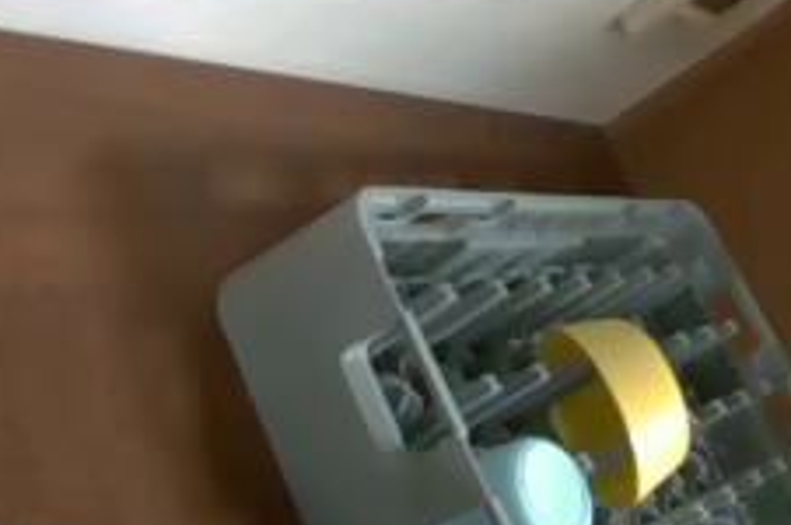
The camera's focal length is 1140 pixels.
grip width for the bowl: 79 mm
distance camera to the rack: 560 mm
